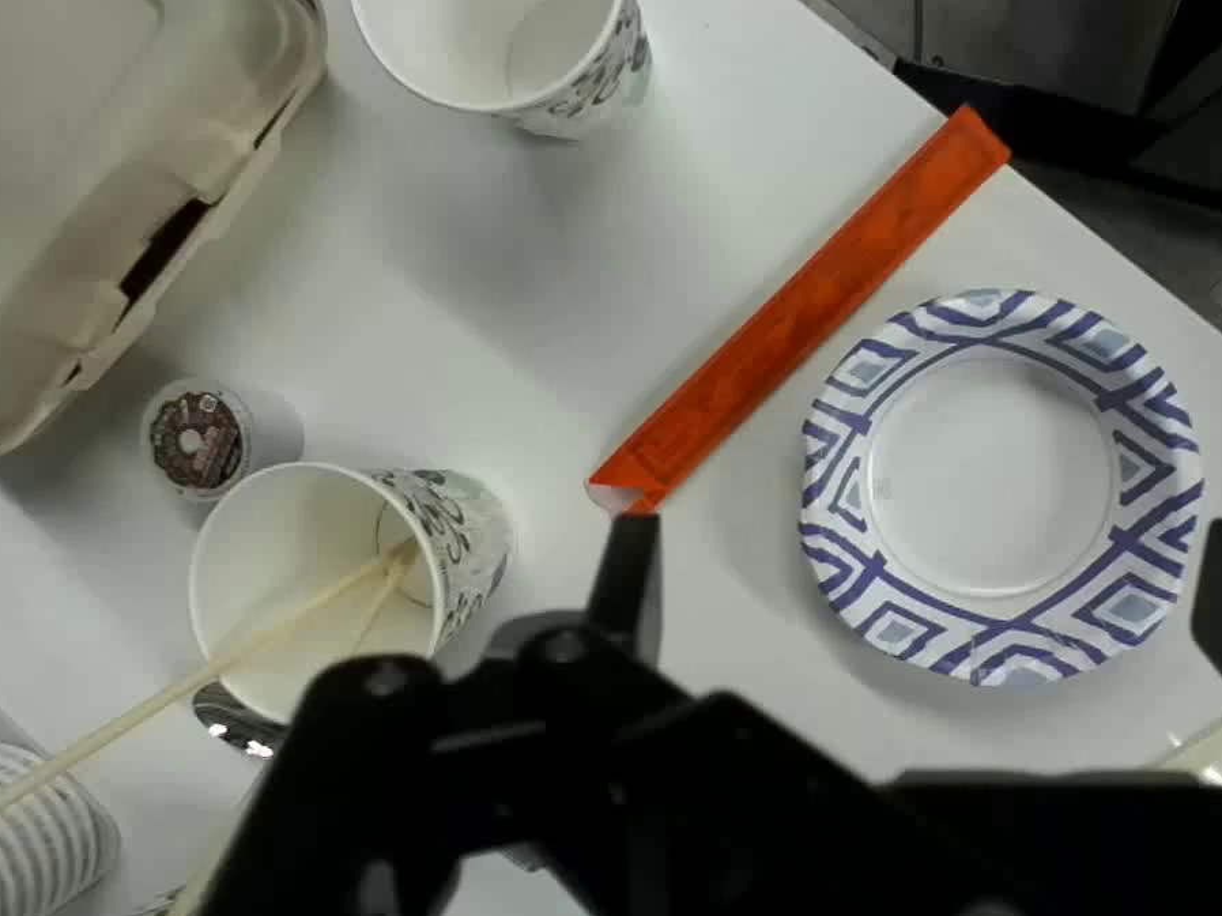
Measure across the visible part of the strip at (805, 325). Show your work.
True size: about 3.0 cm
Opposite edges: (773, 292), (823, 344)
Apparent size = sqrt((823 - 773)^2 + (344 - 292)^2) = 72 px
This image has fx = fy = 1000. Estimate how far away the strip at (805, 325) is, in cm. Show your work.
Distance = focal length * true size / apparent size = 1000 * 3.0 / 72 = 41.7 cm
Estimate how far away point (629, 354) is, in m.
0.427
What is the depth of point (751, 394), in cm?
41.4
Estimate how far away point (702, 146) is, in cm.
41.6
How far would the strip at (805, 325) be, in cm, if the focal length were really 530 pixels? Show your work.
Distance = focal length * true size / apparent size = 530 * 3.0 / 72 = 22.1 cm
